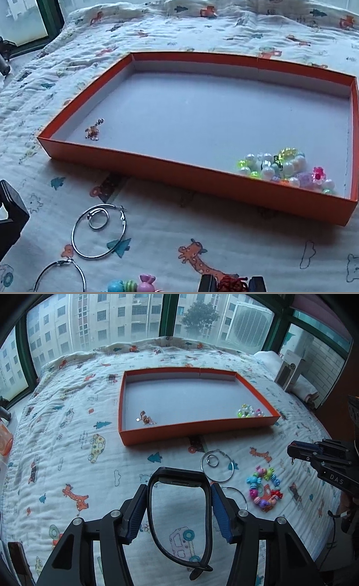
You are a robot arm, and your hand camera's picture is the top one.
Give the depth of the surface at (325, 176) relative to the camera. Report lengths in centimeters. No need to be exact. 20cm
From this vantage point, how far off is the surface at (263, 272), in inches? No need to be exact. 6in
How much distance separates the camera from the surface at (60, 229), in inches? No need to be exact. 8in
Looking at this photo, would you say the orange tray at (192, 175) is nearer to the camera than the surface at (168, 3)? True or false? true
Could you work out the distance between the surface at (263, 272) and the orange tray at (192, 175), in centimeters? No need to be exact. 8cm
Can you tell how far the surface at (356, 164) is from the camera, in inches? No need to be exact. 7in
